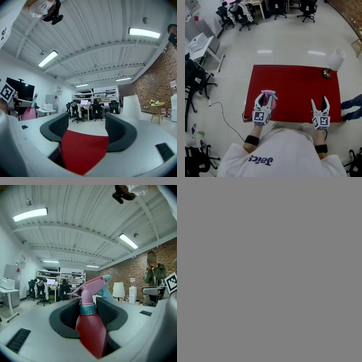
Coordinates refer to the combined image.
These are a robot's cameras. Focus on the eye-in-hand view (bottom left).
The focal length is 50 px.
| range delta pixel column 80, row 263 minus pixel column 77, row 245 (feet) | 6 |
| closer one (pixel column 54, row 266, pixel column 66, row 243) | pixel column 66, row 243 |
| pixel column 57, row 244 camera range (feet) | 7 |
| pixel column 102, row 252 depth (from camera) (feet) | 10 |
| estimated depth of pixel column 134, row 252 (feet) | 7 |
| Distance (pixel column 57, row 244, pixel column 80, row 263) (feet) | 8 |
